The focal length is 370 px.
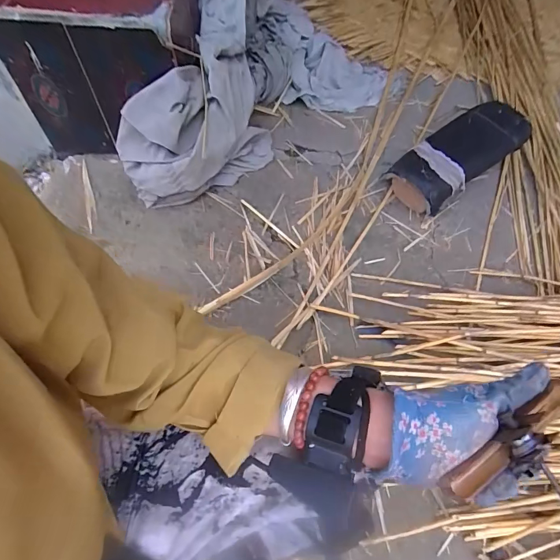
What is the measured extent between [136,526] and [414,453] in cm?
25.7

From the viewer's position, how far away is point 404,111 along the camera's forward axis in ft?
3.82

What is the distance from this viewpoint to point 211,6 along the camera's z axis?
1.00 metres

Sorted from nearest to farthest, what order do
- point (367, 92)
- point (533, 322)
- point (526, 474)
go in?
point (526, 474), point (533, 322), point (367, 92)

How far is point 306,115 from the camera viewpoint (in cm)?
115.1

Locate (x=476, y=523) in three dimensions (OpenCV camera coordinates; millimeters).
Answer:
(333, 414, 569)

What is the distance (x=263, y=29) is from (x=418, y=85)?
0.57 m

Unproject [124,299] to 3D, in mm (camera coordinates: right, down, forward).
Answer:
(-101, 14, 250)

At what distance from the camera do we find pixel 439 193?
855 millimetres

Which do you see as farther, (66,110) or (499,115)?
(499,115)

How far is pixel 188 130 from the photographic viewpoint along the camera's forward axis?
871 mm

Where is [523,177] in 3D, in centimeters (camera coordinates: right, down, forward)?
(67.4, -28.0, 99.1)

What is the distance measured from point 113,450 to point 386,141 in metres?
1.00

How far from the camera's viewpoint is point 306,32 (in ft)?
4.30

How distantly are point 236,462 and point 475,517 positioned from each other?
52.7 centimetres

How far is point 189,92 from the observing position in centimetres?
84.7

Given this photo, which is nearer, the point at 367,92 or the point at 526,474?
the point at 526,474

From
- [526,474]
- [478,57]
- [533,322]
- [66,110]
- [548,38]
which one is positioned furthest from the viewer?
[548,38]

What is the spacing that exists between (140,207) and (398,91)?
90.6cm

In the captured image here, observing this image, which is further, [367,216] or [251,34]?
[251,34]

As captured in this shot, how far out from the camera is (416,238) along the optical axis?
35.96 inches

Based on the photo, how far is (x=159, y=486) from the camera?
0.32 meters

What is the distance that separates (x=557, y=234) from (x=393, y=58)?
90.2 centimetres
